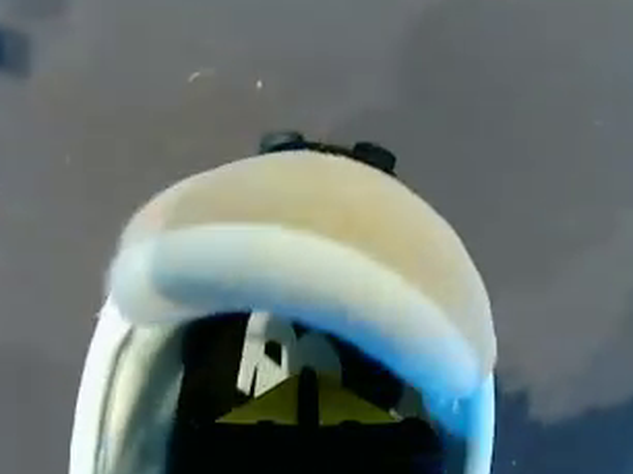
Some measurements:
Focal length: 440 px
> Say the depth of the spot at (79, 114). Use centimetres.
16.4cm
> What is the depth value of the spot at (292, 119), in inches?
6.4in
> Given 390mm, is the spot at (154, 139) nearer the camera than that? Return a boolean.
true
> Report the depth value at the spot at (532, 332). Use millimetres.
154mm
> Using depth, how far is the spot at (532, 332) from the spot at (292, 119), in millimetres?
125mm
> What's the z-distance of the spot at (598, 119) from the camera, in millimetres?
161mm
